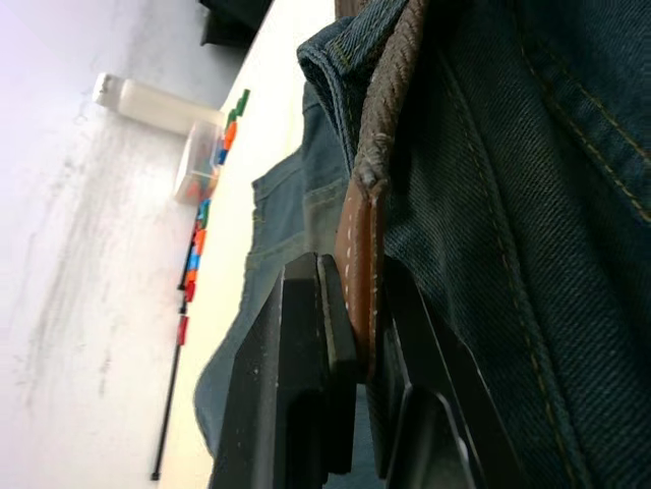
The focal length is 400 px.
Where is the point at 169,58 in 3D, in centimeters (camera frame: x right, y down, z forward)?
(-32.5, -38.7, 83.1)

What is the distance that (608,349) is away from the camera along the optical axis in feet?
0.251

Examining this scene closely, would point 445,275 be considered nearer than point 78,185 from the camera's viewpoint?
Yes

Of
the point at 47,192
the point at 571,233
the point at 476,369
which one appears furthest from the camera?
the point at 47,192

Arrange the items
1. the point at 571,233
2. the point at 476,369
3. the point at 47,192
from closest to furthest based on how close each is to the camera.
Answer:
1. the point at 476,369
2. the point at 571,233
3. the point at 47,192

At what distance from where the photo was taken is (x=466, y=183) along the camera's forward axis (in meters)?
0.102

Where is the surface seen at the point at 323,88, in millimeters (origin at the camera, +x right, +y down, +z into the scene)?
(0, -51, 132)

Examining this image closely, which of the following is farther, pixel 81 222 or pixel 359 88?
pixel 81 222

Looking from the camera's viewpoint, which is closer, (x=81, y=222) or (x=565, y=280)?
(x=565, y=280)

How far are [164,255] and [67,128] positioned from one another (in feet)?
0.928

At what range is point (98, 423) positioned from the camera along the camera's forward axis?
56.7cm

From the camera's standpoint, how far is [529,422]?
0.256 feet

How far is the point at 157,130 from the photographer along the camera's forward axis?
775mm

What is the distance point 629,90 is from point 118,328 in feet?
2.251

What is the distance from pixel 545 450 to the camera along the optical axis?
7.5 centimetres

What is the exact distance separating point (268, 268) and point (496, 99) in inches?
10.29

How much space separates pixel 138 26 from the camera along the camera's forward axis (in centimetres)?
82.8

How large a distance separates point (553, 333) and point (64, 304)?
0.692m

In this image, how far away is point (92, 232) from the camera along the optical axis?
0.662 meters

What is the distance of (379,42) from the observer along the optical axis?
10.8 centimetres

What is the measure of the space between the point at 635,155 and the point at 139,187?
2.483 feet

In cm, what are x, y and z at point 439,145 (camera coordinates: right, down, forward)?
(3.2, -2.7, 11.0)

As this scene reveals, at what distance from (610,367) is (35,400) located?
2.234 feet
